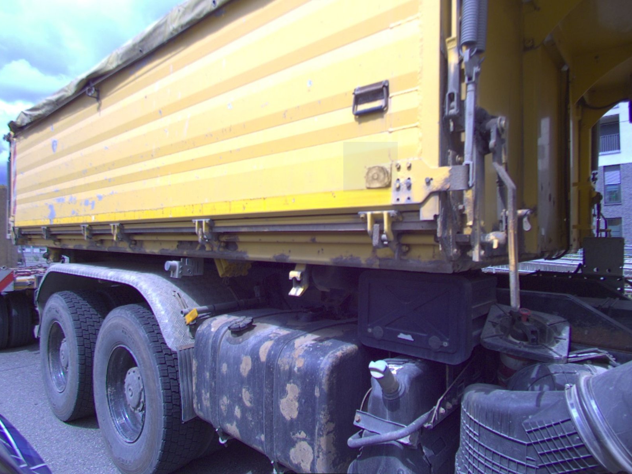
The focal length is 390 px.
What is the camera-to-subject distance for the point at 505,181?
1263 mm

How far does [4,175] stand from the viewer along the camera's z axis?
13.8 ft

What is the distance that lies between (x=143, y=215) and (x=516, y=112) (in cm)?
203

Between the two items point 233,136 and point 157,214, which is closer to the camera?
point 233,136

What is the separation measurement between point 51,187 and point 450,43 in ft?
10.6

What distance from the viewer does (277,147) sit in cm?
183

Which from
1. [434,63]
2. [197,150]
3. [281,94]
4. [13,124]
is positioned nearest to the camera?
[434,63]

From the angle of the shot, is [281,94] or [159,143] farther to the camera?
[159,143]

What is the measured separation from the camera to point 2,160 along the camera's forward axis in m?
4.20

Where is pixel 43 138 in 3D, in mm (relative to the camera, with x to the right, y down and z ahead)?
(-2289, -803, 3316)

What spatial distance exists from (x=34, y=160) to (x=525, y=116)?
3.86m

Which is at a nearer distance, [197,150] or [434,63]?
[434,63]

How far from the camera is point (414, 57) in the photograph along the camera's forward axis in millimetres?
1133

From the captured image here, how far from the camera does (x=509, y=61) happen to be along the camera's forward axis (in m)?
1.24

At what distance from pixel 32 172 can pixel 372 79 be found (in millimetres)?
3555

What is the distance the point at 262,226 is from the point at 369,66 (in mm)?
756

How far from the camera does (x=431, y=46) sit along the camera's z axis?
1042 mm

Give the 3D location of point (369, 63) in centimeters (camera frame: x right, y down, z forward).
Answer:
(14, -46, 107)

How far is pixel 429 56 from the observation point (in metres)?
1.09

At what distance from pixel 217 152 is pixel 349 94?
0.87 metres

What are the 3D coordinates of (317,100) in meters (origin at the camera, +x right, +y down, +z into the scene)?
(0.00, -0.47, 1.39)

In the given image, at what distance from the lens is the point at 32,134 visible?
349cm

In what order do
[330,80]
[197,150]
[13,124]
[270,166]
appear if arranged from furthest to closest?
[13,124] > [197,150] > [270,166] > [330,80]
